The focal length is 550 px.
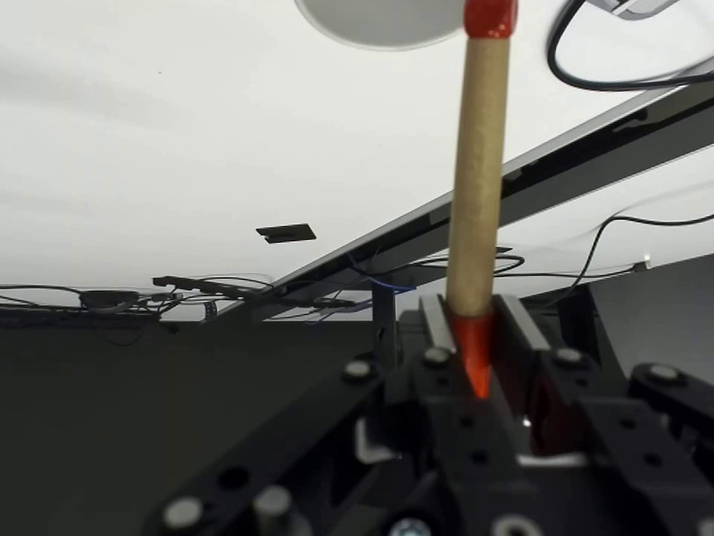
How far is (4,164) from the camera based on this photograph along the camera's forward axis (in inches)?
20.74

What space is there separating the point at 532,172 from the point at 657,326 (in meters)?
1.050

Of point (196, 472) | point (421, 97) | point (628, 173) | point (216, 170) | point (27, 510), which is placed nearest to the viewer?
point (421, 97)

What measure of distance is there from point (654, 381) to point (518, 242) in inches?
34.52

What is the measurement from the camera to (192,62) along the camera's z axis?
392 mm

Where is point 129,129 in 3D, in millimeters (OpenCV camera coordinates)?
(-197, -121, 478)

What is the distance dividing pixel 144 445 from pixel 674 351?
1468 millimetres

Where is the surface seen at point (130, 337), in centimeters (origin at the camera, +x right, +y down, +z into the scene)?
(-60.9, 18.7, 148.3)

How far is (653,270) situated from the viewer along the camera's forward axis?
1501 mm

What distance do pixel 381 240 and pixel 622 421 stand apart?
0.892 metres

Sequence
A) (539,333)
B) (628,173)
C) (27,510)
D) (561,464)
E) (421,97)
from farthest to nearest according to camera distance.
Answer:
(27,510) → (628,173) → (421,97) → (539,333) → (561,464)

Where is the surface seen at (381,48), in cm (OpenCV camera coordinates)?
(1.0, -9.3, 23.1)

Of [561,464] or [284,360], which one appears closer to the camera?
[561,464]

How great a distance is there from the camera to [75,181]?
0.577 m

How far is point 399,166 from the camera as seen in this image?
60.3cm

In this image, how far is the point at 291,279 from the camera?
110.8 cm

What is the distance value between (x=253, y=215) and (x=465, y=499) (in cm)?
67.4

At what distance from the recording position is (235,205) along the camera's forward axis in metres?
0.683

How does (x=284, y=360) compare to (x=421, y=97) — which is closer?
(x=421, y=97)

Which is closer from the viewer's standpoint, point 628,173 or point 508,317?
point 508,317

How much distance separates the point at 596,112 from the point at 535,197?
28.1 cm

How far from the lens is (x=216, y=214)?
2.323 feet

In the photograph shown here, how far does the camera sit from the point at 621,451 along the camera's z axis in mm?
88
